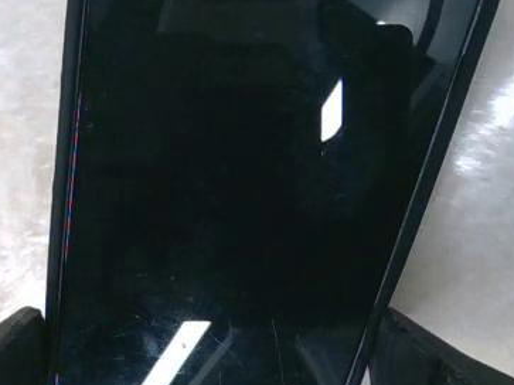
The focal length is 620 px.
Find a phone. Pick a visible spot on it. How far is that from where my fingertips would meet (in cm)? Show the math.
Where the fingertips would meet: at (208, 319), depth ≈ 15.0 cm
Phone: at (276, 26), depth ≈ 11.2 cm
Forward = object depth - fingertip depth = 11.2 - 15.0 = -3.8 cm
Right of the fingertips ≈ 1.3 cm
Down from the fingertips ≈ -5.7 cm
Straight-line distance = √(forward² + right² + down²) = √((-3.8)² + 1.3² + (-5.7)²) = 7.0 cm
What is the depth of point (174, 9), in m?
0.11
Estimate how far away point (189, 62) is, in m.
0.12
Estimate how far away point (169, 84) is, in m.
0.12
